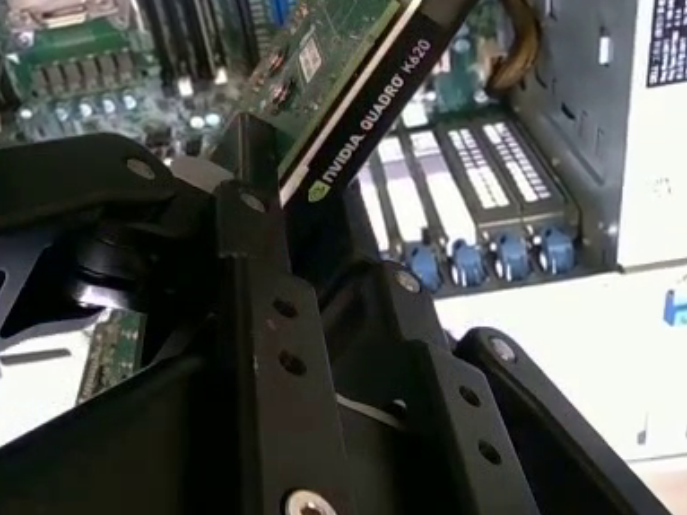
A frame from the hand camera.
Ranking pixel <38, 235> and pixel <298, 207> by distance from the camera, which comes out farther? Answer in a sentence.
Comparing pixel <38, 235> with pixel <298, 207>, the object at greater depth is pixel <298, 207>.
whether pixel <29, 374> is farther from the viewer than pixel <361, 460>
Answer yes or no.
Yes.
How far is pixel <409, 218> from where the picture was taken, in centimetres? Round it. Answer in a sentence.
From where the picture was taken, pixel <409, 218> is about 35 centimeters away.
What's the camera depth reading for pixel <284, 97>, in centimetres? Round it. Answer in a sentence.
From the look of it, pixel <284, 97> is 15 centimeters from the camera.
